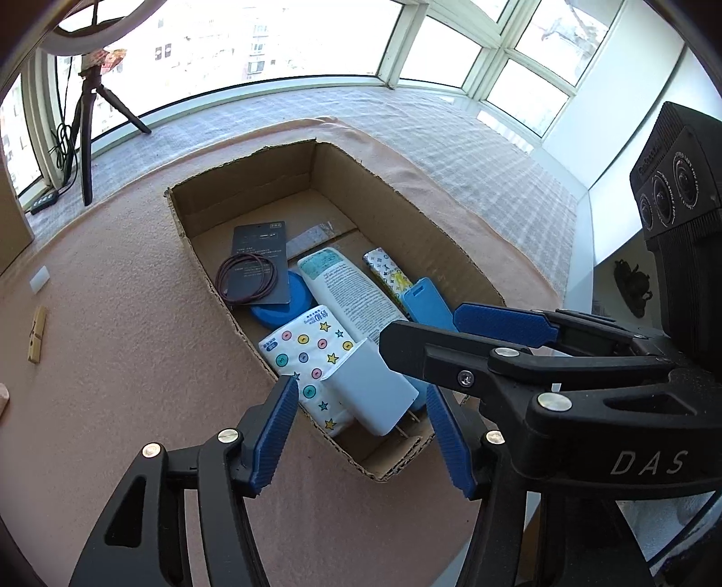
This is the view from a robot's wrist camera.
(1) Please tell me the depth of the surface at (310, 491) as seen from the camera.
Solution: about 6.7 inches
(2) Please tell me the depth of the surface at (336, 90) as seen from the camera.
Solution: about 21.7 inches
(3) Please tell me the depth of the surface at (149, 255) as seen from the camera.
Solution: about 8.5 inches
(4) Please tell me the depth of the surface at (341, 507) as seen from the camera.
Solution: about 6.6 inches
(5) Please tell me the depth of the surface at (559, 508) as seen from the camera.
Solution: about 1.8 inches
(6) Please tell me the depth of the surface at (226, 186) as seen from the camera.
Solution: about 8.7 inches
